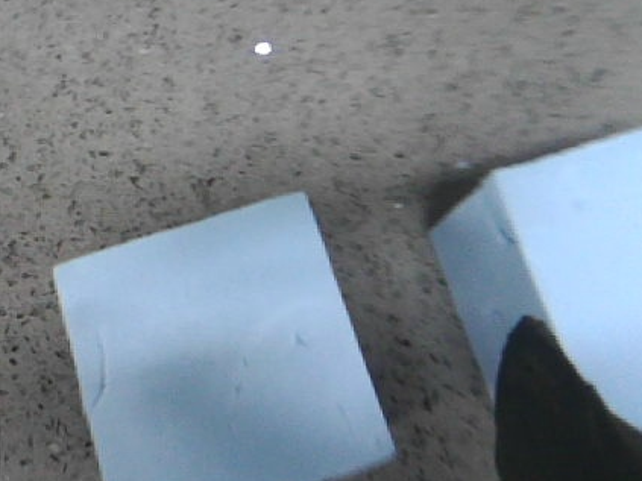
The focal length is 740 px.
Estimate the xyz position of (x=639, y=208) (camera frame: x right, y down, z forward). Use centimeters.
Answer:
(7.0, -0.7, 17.1)

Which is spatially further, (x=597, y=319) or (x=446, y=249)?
(x=446, y=249)

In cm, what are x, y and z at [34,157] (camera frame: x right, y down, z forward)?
(-8.6, -2.5, 21.8)

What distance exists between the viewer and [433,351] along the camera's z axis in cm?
21.8

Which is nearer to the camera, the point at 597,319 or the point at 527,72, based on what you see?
the point at 597,319

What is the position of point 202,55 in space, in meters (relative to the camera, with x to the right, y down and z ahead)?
(-0.037, -0.058, 0.231)

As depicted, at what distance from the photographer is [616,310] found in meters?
0.17

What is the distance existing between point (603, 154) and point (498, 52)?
8.0cm

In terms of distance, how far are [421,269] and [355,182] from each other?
0.107 feet

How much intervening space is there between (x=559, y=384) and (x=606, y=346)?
7.5cm

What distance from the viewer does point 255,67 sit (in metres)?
0.23

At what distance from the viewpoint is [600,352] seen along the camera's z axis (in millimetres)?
162

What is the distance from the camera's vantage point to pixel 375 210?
0.23m

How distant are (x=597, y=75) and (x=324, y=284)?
135mm

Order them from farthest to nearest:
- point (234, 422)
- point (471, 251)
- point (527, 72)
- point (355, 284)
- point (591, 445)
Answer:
1. point (527, 72)
2. point (355, 284)
3. point (471, 251)
4. point (234, 422)
5. point (591, 445)

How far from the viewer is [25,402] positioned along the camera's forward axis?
0.665ft

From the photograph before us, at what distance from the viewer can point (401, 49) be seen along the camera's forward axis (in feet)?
0.79

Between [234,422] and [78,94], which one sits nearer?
[234,422]

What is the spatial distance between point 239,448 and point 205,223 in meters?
0.05

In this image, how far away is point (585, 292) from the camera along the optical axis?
16.5 centimetres

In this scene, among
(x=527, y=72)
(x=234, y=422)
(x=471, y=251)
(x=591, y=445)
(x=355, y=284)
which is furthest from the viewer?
(x=527, y=72)

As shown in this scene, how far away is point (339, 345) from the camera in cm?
15.7

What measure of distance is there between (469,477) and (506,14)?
14.4 centimetres
